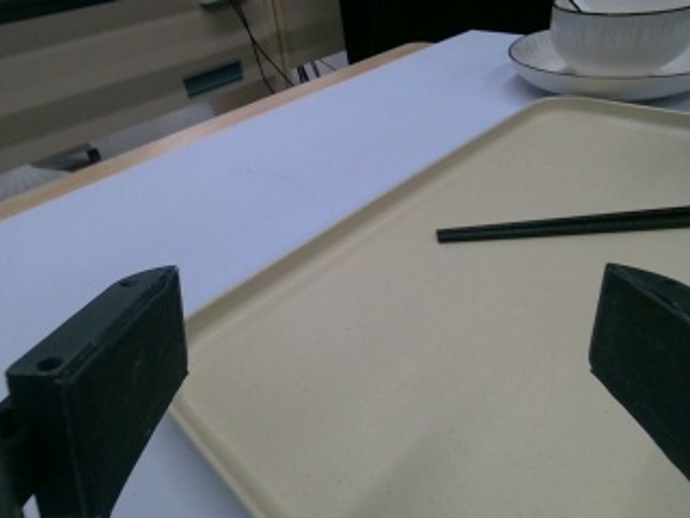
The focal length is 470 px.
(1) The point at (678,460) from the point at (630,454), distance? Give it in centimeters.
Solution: 9.7cm
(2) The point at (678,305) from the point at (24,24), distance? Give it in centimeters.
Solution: 138.6cm
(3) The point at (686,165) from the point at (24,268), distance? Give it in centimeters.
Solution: 42.4cm
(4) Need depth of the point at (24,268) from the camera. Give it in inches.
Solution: 11.5in
